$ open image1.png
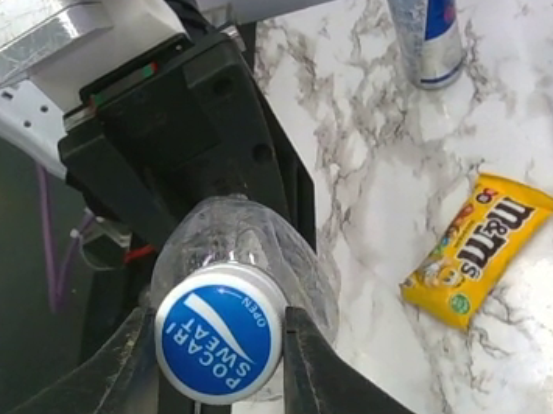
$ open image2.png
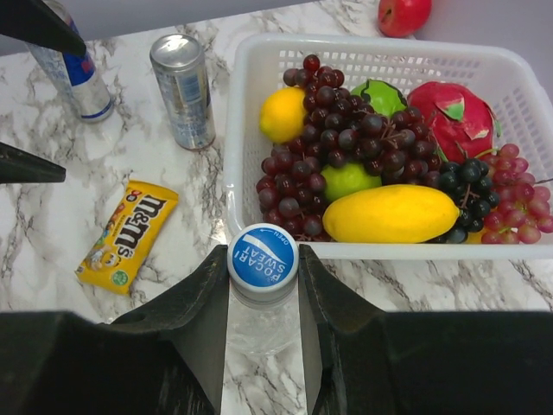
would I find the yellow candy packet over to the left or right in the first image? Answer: Right.
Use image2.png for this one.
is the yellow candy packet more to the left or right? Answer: Left.
